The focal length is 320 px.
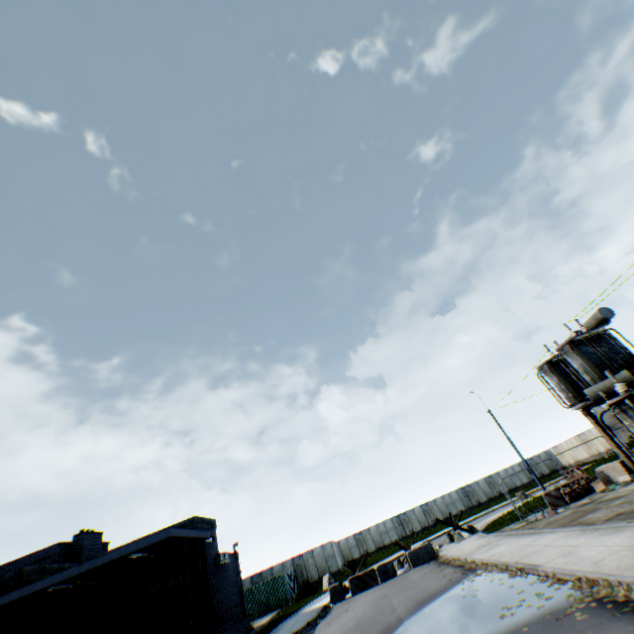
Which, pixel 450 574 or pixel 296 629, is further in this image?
pixel 296 629

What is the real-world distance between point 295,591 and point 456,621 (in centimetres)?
3203

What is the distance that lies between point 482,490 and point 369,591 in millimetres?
39470

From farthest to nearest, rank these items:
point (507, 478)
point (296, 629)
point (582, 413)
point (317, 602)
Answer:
point (507, 478) → point (317, 602) → point (582, 413) → point (296, 629)

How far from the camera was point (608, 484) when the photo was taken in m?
15.8

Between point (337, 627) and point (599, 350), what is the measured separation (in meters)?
17.7

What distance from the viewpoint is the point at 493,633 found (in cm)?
644

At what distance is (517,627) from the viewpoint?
6.25 meters

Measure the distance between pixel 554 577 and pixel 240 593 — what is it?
24971 millimetres

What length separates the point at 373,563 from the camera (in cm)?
3425

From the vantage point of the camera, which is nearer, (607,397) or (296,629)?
(607,397)

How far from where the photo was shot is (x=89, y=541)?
2244cm

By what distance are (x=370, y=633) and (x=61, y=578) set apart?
52.2ft

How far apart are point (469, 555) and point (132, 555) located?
1692cm

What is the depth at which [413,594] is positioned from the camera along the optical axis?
1270 centimetres

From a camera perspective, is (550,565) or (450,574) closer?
(550,565)

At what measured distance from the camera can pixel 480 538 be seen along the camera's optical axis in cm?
1795

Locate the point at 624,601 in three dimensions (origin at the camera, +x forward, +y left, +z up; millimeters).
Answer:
(5492, -5329, -4934)

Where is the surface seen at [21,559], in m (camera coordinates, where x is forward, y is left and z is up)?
(20.64, 19.25, -15.77)

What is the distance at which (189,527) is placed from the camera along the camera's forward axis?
21.2 metres

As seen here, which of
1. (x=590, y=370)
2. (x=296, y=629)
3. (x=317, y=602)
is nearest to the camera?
(x=296, y=629)

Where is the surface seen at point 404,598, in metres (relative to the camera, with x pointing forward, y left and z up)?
(12.69, -3.51, -11.28)

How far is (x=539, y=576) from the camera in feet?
27.6
